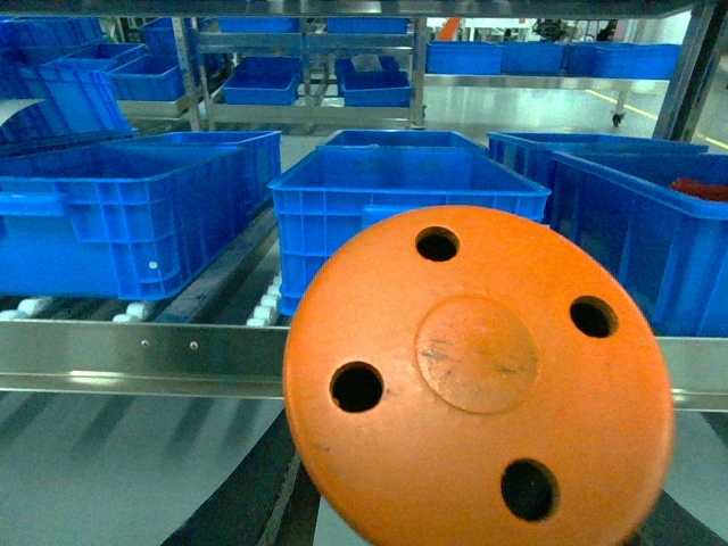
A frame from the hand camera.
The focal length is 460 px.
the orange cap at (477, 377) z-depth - 3.0 in
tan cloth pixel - not in the image
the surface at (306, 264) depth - 21.5 in
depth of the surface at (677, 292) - 20.9 in
